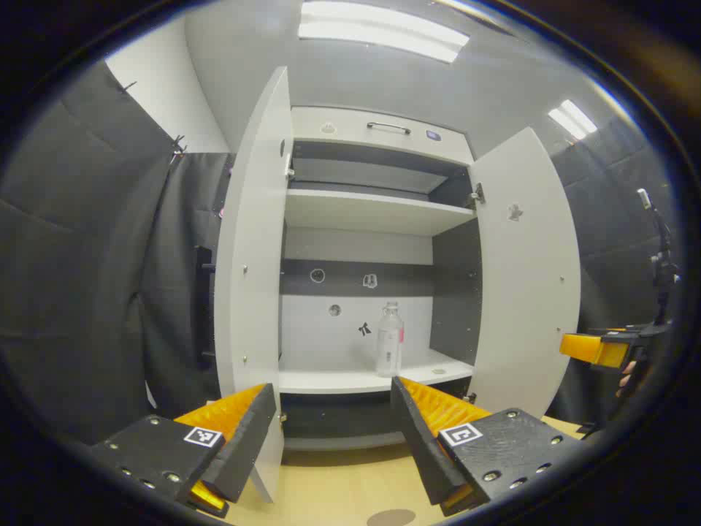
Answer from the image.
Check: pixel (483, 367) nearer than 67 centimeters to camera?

Yes.

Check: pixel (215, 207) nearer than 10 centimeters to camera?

No.

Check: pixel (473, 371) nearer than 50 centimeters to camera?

Yes.

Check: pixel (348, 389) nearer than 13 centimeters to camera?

No.

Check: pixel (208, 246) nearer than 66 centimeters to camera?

Yes.

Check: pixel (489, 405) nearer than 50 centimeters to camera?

Yes.

